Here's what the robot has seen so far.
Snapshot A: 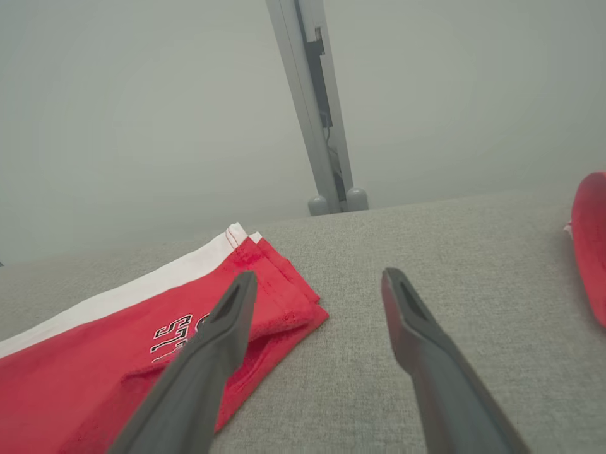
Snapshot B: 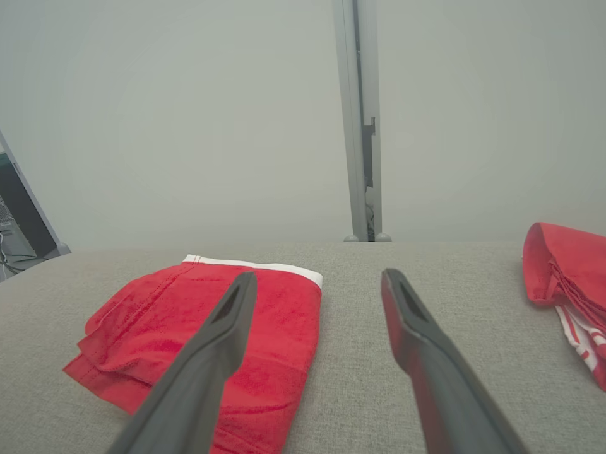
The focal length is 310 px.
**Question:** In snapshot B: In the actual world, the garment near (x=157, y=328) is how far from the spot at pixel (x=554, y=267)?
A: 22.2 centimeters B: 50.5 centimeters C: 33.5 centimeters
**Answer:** C

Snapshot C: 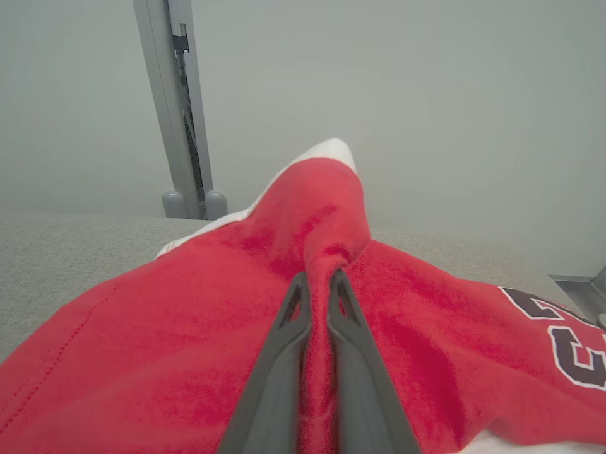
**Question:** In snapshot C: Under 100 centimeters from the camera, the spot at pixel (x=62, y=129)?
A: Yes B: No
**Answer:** A

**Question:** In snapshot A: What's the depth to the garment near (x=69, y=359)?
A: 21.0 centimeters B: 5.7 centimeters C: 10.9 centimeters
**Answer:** A

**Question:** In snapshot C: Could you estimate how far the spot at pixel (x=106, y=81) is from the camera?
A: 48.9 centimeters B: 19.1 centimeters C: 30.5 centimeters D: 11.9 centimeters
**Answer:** A

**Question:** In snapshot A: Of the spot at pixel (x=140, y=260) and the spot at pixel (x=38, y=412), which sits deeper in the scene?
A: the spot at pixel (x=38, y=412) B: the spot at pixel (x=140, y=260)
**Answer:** B

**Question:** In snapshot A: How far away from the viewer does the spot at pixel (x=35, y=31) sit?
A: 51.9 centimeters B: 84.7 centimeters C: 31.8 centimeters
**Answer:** A

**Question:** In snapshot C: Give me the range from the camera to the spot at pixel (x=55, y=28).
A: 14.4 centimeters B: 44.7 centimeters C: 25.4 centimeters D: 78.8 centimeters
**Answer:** B

